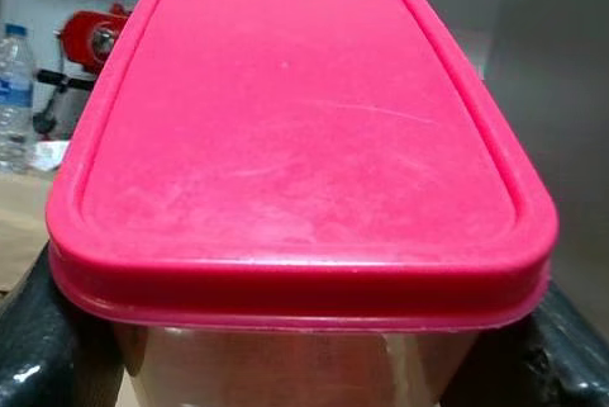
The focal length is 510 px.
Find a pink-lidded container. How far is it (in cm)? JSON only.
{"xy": [299, 206], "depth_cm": 6.2}
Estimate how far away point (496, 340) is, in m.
0.065
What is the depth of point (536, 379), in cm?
5.9
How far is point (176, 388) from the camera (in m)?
0.077
